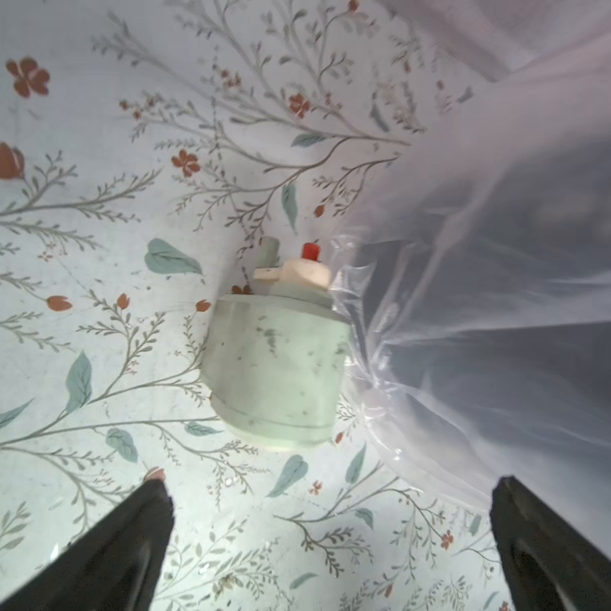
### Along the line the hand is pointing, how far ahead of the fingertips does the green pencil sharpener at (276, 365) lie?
2.2 inches

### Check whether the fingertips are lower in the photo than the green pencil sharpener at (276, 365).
yes

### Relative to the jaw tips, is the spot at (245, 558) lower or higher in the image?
lower

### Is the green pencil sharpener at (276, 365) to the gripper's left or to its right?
left

